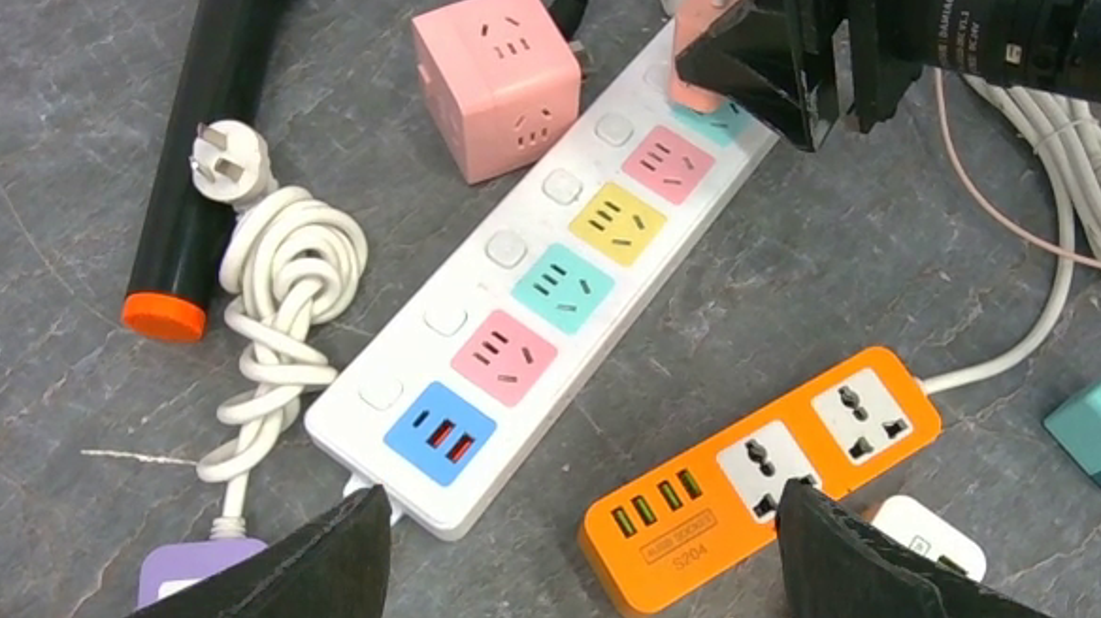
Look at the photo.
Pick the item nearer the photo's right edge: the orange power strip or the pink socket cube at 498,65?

the orange power strip

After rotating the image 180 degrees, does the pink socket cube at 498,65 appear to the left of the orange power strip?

no

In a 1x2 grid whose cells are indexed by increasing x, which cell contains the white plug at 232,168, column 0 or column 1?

column 0

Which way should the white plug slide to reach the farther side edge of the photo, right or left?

right

